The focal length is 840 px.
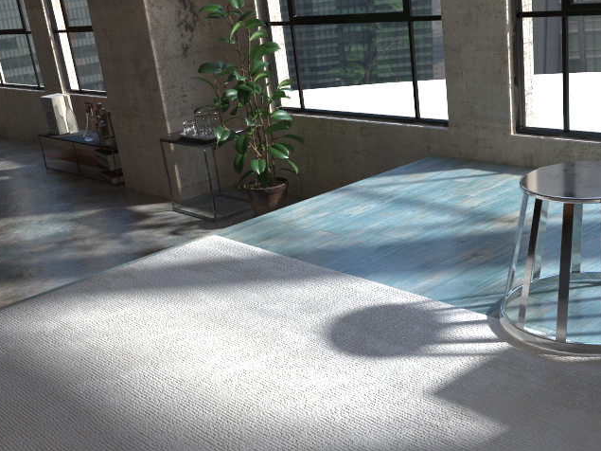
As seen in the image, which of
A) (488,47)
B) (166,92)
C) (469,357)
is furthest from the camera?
(166,92)

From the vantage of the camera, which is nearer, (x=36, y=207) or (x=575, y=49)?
(x=575, y=49)

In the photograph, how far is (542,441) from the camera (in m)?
2.13

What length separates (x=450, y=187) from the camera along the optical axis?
451 cm

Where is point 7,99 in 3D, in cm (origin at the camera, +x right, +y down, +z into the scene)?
(-363, -156, 1061)

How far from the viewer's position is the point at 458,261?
3.46 metres

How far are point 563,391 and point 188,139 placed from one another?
13.9ft

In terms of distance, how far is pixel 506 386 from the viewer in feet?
7.98

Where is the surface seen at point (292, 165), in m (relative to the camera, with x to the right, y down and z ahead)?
(-0.05, -0.41, 5.79)

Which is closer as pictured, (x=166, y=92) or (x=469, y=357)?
(x=469, y=357)

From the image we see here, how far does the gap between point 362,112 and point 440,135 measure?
770 mm

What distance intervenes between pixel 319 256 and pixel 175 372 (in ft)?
3.69

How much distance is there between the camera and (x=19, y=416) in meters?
2.63

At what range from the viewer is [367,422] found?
2336 millimetres

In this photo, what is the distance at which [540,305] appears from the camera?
294 cm

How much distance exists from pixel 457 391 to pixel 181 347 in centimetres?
104

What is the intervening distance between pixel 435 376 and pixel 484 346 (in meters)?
0.25

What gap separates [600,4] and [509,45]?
0.56 m

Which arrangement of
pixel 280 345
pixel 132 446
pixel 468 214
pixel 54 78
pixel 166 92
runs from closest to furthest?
pixel 132 446 → pixel 280 345 → pixel 468 214 → pixel 166 92 → pixel 54 78

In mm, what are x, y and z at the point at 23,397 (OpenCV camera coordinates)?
(-914, 567, 2759)

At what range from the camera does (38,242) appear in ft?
20.2

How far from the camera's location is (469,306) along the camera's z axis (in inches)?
119

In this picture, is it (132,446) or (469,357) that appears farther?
(469,357)
